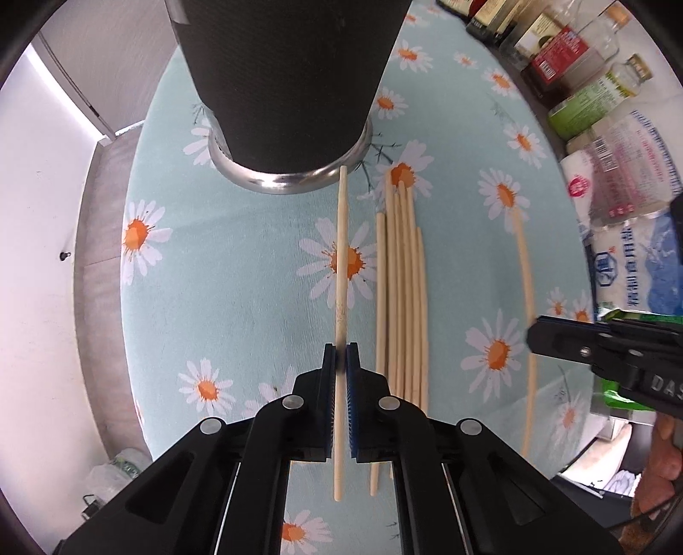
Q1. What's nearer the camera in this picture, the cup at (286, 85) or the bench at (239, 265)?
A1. The cup is the nearer one.

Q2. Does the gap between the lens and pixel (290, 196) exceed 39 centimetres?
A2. No

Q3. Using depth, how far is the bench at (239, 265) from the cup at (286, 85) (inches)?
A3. I get 4 inches.

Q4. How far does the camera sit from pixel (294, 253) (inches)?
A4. Around 6 inches.

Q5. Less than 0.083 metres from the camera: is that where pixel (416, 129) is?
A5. No

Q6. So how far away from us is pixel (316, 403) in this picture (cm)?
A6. About 8 centimetres from the camera.

